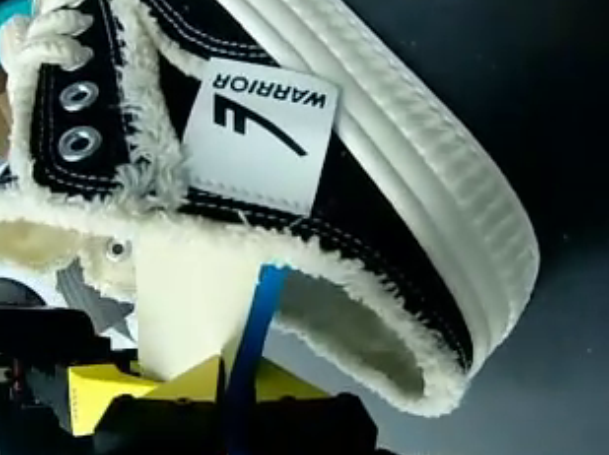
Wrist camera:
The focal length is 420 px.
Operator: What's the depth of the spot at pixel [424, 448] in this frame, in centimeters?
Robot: 25.8 cm
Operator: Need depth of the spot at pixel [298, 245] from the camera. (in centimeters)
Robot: 8.7 cm
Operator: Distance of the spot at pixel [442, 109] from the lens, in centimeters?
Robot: 10.5 cm
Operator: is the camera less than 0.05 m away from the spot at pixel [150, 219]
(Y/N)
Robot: N
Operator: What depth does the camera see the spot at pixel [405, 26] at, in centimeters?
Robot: 10.2 cm
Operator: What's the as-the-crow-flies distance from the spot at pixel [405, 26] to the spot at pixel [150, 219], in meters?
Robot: 0.083 m
